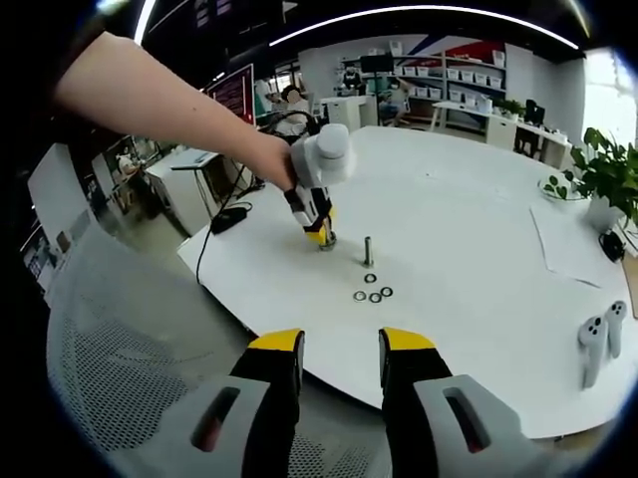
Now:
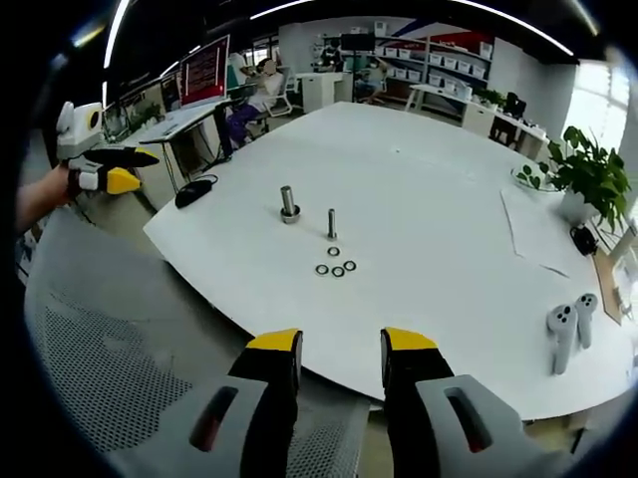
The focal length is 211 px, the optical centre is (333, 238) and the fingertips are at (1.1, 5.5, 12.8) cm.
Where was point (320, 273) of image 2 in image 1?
[357, 299]
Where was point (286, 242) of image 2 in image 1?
[323, 270]
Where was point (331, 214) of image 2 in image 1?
[367, 242]
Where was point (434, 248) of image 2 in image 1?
[467, 270]
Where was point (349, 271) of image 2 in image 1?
[386, 297]
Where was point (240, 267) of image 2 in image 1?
[278, 293]
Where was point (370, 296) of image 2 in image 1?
[406, 321]
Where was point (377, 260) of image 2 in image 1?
[412, 284]
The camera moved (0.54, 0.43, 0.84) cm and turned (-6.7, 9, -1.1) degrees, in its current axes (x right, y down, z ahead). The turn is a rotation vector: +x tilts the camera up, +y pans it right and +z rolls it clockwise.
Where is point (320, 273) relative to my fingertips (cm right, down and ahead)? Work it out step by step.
Same point in image 1: (357, 299)
Lens distortion: small
With the camera's turn undone = (357, 299) rotated by (6.7, -9, 1.1) degrees = (323, 273)
Disparity in x = 323 - 320 = 3 px, too small to triangulate
Estimated depth ~ 30.3 cm
Right of the camera = (x - centre x) * depth / focal length = (320 - 333) * 30.3 / 211 = -1.9 cm
Down from the camera = (y - centre y) * depth / focal length = (273 - 238) * 30.3 / 211 = 5.0 cm
Offset = (right, down, depth) - fingertips = (-1.9, 5.0, 30.3) - (1.1, 5.5, 12.8) = (-3.0, -0.5, 17.5) cm
Between the fingers? no
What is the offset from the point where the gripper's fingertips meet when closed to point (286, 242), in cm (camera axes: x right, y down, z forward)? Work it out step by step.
Same point in image 1: (323, 270)
Lens distortion: small
With the camera's turn undone = (323, 270) rotated by (6.7, -9, 1.1) degrees = (289, 245)
Disparity in x = 289 - 286 = 3 px, too small to triangulate
Estimated depth ~ 34.5 cm
Right of the camera = (x - centre x) * depth / focal length = (286 - 333) * 34.5 / 211 = -7.7 cm
Down from the camera = (y - centre y) * depth / focal length = (242 - 238) * 34.5 / 211 = 0.7 cm
Offset = (right, down, depth) - fingertips = (-7.7, 0.7, 34.5) - (1.1, 5.5, 12.8) = (-8.8, -4.8, 21.7) cm
Between the fingers? no
